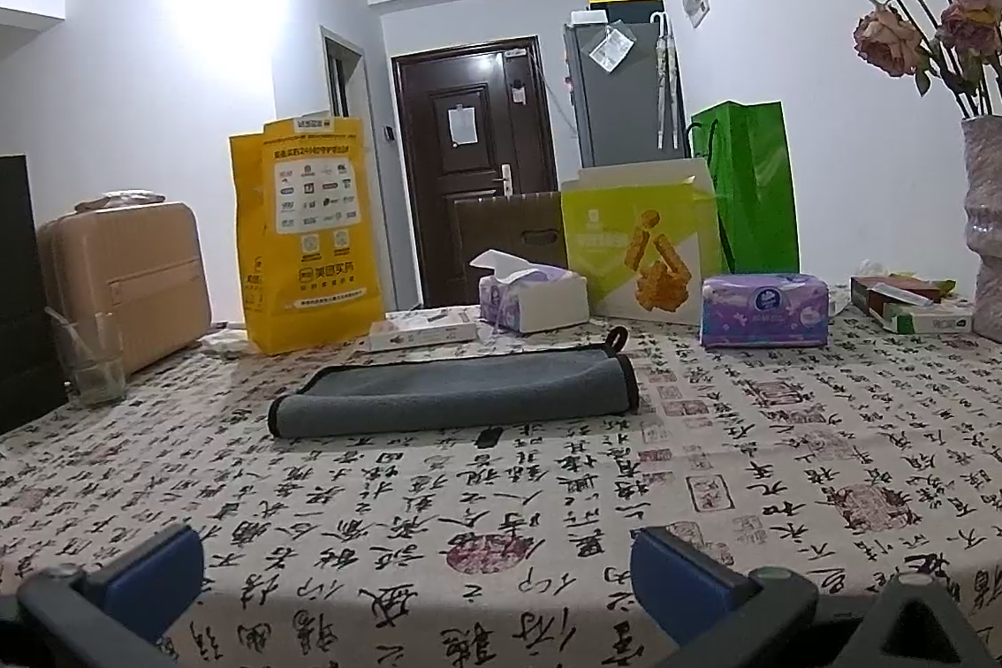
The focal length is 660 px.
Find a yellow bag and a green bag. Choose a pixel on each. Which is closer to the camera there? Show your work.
Yellow bag: at (302, 192), depth: about 79.3 cm
Green bag: at (739, 140), depth: about 69.0 cm
Comparison: 69.0 < 79.3
Closer: green bag
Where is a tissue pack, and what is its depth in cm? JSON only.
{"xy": [744, 307], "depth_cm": 58.2}
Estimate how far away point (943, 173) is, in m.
0.730
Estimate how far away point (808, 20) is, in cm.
113.2
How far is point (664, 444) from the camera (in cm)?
41.1
